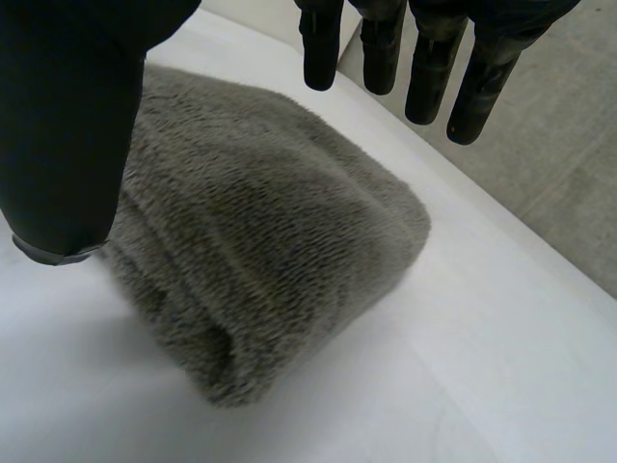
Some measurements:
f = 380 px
(1) how far away is the surface at (537, 258) from the camera in this shot
Tell me briefly.
Solution: Around 0.526 meters.
(2) please estimate depth for the surface at (102, 379)
Answer in a sentence.
Solution: The surface at (102, 379) sits about 0.136 meters away.
(3) I need to know which of the surface at (430, 308) and the surface at (539, 198) is farther from the camera. Answer in a sentence.
Solution: The surface at (539, 198) is further.
(4) How far from the camera would you say the surface at (555, 210) is? Answer in a sentence.
Solution: I'd say 0.638 meters.
(5) What's the distance from my viewpoint to the surface at (573, 177)? Answer in a sentence.
Solution: It's roughly 0.621 meters from the lens.
